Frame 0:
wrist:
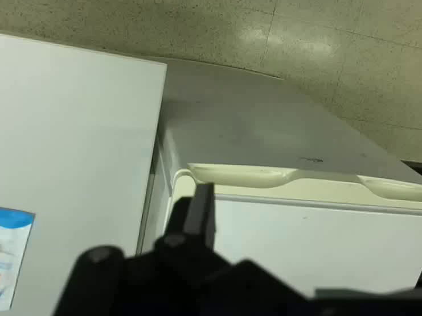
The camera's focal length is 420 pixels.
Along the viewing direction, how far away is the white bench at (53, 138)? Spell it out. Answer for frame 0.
seventy-two centimetres
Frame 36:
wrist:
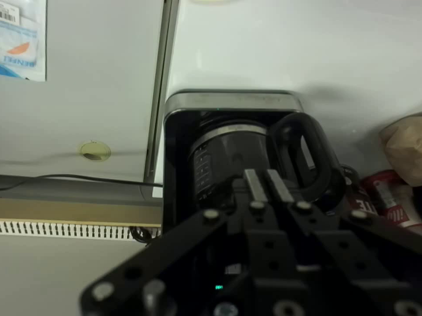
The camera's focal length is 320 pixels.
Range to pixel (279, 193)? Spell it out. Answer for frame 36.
fifteen centimetres
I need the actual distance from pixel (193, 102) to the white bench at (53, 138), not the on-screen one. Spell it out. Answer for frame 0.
thirty centimetres
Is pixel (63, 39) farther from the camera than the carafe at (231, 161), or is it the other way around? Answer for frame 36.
pixel (63, 39)
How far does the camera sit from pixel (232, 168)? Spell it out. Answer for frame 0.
sixty-three centimetres
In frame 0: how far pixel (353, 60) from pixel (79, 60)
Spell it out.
one hundred nine centimetres
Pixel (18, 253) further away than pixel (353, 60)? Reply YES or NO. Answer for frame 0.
NO
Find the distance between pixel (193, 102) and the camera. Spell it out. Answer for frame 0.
ninety-one centimetres
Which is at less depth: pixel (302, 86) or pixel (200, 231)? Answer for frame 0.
pixel (200, 231)
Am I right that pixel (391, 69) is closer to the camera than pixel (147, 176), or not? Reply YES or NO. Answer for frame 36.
YES
